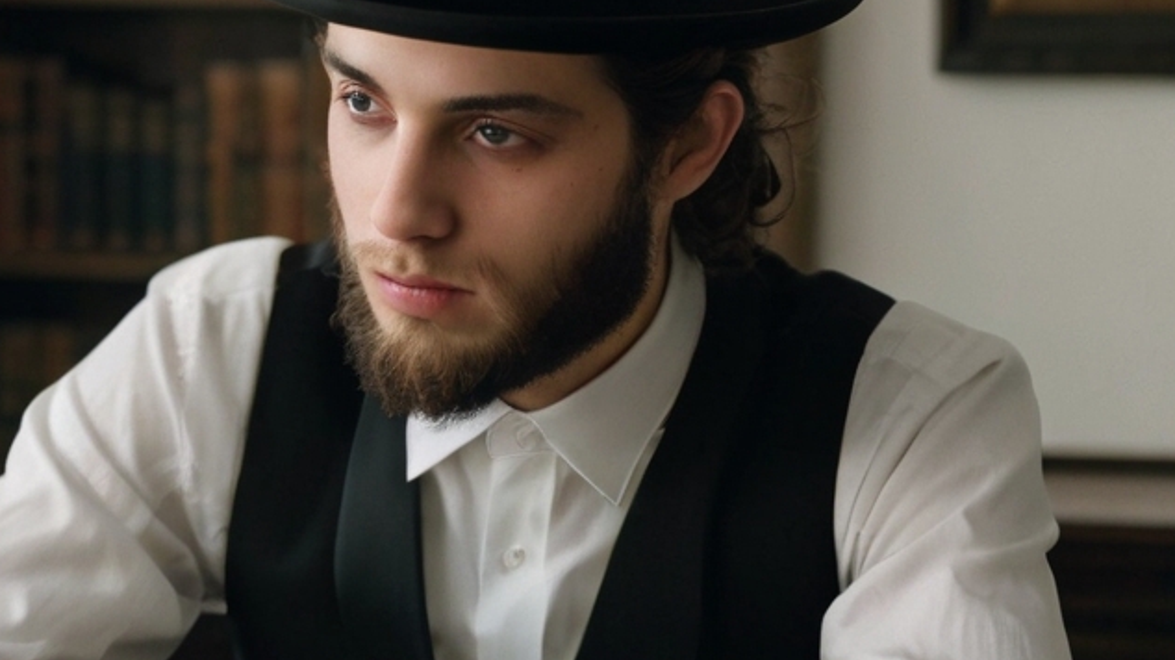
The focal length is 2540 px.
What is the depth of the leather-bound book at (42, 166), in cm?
353.1
